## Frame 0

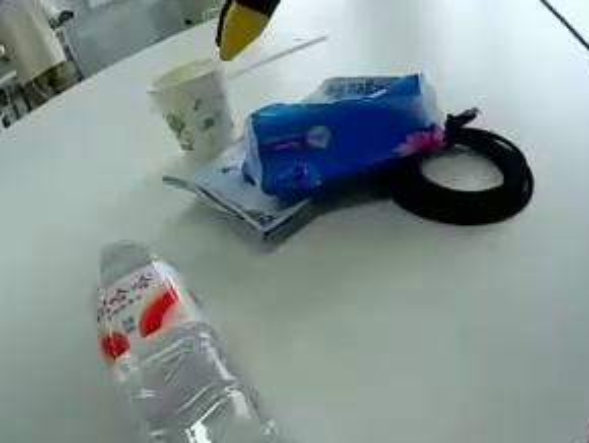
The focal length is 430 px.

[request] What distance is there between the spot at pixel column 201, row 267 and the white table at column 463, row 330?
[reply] My estimate is 0.17m.
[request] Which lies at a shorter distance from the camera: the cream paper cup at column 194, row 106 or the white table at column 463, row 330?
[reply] The white table is in front.
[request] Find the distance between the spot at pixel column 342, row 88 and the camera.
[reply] Estimated at 0.40m.
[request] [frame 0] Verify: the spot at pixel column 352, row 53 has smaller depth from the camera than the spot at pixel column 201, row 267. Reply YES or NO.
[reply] NO
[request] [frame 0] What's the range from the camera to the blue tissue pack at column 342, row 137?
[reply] Estimated at 0.31m.
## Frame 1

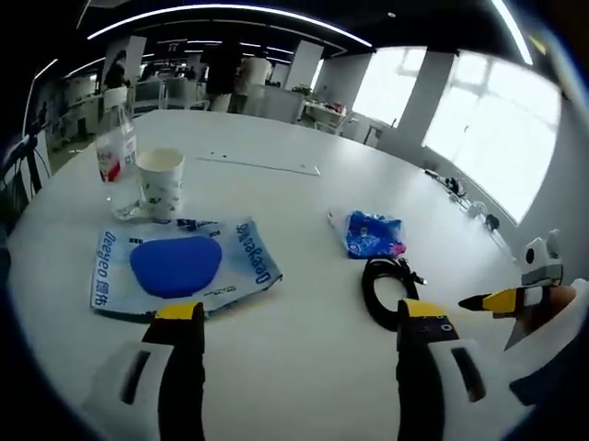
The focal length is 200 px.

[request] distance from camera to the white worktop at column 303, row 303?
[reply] The white worktop at column 303, row 303 sits about 0.20m away.
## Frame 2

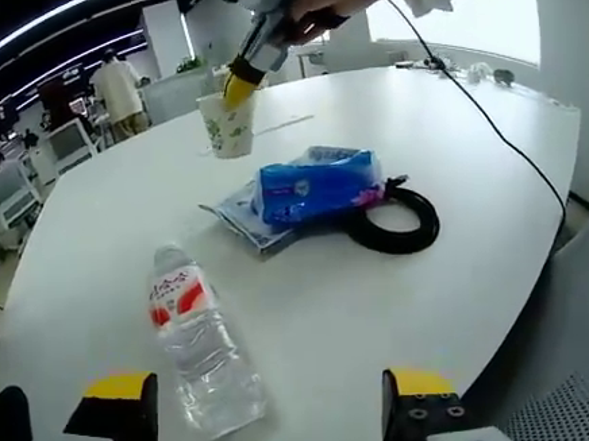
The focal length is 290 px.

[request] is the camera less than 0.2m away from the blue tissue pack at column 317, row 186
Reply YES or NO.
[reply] NO
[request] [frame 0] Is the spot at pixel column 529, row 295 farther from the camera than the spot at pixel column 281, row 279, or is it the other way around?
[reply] The farther one is the spot at pixel column 281, row 279.
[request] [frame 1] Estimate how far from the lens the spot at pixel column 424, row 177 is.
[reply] It's about 1.01m away.
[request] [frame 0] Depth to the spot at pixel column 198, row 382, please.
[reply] It's about 0.15m away.
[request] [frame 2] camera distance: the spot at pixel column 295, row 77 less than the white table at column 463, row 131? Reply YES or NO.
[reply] NO
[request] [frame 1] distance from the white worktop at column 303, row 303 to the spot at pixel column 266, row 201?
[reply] ~0.19m
